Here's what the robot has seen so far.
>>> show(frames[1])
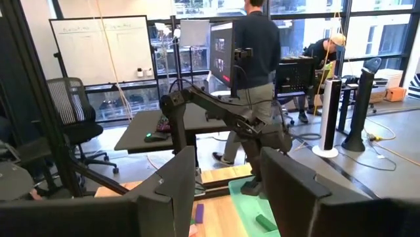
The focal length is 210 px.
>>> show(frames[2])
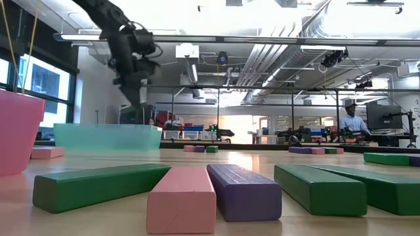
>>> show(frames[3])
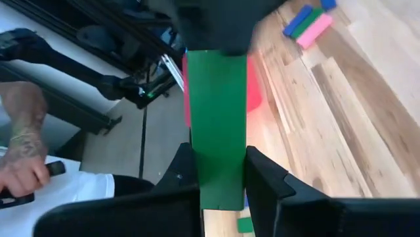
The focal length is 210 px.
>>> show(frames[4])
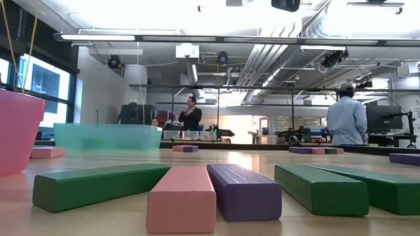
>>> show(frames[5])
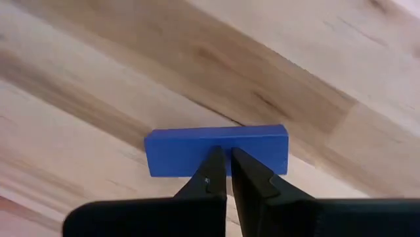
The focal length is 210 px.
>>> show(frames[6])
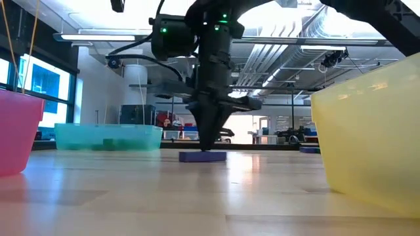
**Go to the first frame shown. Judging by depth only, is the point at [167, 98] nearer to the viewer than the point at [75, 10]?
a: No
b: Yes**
b

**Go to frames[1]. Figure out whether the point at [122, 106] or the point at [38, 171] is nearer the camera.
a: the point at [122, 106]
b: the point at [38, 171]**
b

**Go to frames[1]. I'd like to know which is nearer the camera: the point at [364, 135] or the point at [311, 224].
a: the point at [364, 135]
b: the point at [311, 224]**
b

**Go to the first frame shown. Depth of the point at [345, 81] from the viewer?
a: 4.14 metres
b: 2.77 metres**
b

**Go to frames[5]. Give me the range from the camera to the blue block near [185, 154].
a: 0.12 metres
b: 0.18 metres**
a

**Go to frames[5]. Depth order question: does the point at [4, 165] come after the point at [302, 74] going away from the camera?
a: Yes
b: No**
a

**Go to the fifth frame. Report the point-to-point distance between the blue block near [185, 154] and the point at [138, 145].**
0.03 metres

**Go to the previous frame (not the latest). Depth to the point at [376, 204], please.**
0.04 metres

